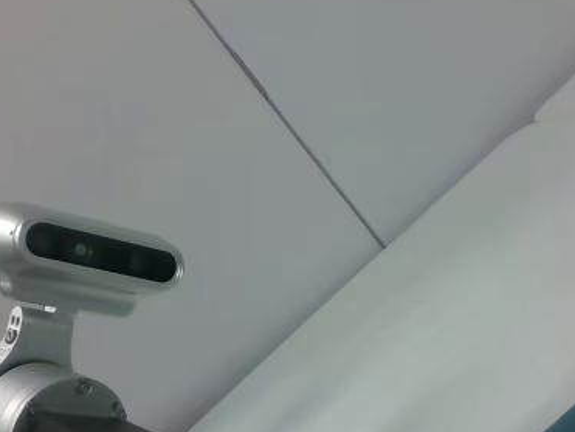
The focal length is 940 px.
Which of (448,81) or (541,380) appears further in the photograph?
(448,81)

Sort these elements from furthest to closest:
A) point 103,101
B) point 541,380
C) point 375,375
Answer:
point 103,101, point 375,375, point 541,380

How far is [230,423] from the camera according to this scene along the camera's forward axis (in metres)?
0.790

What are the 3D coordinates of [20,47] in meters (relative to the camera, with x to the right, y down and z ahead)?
(-0.228, -0.144, 0.822)

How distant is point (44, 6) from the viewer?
82.6cm

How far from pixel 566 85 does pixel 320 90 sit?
0.245 meters

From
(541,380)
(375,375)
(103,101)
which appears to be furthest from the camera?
(103,101)

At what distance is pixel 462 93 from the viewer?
0.932m

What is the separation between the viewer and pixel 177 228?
0.861m

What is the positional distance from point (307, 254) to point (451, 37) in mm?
254

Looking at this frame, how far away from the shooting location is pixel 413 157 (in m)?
0.921

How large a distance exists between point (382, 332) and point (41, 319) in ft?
1.036

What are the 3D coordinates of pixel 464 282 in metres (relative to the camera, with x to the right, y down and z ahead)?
(0.131, 0.049, 0.692)

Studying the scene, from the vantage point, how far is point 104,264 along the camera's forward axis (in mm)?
469

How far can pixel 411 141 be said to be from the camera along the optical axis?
920 millimetres

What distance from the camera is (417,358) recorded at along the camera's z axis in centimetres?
63.3

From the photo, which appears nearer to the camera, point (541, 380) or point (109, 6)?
point (541, 380)

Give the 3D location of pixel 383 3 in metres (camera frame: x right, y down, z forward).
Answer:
(0.091, -0.200, 0.908)

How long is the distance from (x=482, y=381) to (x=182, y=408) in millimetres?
393

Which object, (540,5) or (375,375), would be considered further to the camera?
(540,5)

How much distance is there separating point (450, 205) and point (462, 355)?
30.6cm

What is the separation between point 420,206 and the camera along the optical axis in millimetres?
922

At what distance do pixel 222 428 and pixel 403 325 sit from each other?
197 mm
